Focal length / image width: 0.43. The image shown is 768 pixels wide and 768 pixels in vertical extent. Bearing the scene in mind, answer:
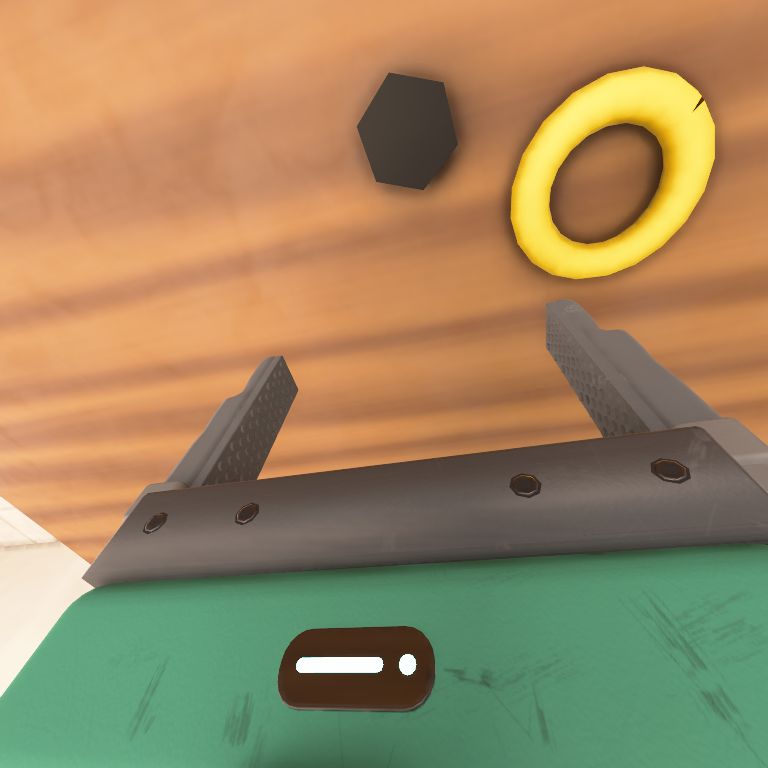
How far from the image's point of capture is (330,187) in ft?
0.526

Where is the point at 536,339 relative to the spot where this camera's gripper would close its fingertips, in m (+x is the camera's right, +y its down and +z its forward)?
(0.074, -0.010, 0.044)

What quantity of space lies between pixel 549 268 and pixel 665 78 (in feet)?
0.227

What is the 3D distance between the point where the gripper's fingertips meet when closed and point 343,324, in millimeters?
61

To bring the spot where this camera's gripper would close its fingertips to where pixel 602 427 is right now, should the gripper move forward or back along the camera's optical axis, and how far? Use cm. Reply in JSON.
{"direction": "back", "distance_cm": 5.1}

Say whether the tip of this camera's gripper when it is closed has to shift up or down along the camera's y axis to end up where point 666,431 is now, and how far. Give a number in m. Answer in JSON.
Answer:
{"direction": "down", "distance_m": 0.022}

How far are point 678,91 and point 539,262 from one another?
0.068 meters

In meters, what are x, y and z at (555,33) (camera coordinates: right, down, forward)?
(0.062, -0.127, 0.127)

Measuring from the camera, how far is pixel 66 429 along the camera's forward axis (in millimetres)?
266

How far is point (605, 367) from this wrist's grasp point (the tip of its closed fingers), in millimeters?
75

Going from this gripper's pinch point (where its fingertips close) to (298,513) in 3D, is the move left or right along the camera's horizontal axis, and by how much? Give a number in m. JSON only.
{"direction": "left", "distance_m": 0.026}

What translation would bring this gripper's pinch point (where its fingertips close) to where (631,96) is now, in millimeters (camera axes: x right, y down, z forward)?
(76, -86, -29)

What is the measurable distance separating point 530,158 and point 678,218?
67mm

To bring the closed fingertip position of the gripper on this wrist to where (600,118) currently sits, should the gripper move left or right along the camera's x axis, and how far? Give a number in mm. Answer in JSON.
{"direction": "right", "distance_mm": 68}

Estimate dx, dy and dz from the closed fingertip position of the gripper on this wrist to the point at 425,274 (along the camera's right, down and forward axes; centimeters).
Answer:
(1.0, -4.2, 2.8)

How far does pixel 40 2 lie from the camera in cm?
13.2

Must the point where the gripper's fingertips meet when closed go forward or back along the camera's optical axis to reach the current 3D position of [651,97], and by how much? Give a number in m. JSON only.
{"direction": "back", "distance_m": 0.029}

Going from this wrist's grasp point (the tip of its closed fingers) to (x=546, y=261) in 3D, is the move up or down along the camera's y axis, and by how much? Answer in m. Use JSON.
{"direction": "up", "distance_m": 0.041}

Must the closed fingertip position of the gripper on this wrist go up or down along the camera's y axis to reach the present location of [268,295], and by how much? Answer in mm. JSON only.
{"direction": "up", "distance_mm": 34}

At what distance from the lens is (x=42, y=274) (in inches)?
7.68
